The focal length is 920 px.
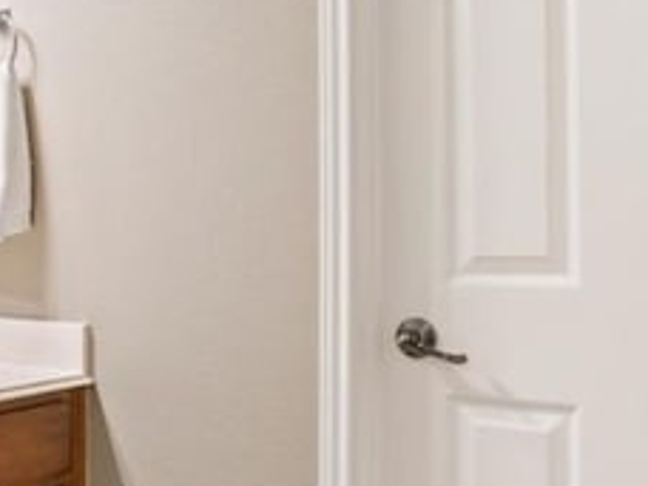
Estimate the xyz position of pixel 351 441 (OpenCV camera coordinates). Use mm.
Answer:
(37, 337, 1601)

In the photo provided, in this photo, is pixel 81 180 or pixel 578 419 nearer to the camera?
pixel 578 419

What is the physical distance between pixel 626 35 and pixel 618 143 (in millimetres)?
160

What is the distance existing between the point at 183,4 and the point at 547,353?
90 cm

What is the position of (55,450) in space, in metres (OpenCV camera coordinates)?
(-0.53, 0.42, 1.76)

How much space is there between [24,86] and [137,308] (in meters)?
0.56

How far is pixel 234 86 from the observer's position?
1720mm

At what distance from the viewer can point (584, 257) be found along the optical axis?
154cm

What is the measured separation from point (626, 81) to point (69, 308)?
1.09 meters

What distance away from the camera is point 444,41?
1633 millimetres

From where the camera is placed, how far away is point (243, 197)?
171 cm

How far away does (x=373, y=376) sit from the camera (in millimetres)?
1643

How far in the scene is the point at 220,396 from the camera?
1.72 meters

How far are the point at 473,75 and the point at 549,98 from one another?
0.41 feet

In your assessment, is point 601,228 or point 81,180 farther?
point 81,180

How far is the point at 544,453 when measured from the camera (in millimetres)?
1564

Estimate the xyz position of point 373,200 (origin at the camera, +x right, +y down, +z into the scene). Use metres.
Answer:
(0.07, -0.07, 1.65)

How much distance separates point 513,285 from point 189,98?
67cm

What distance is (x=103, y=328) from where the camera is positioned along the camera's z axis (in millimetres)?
1838

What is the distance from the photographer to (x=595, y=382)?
1528 millimetres
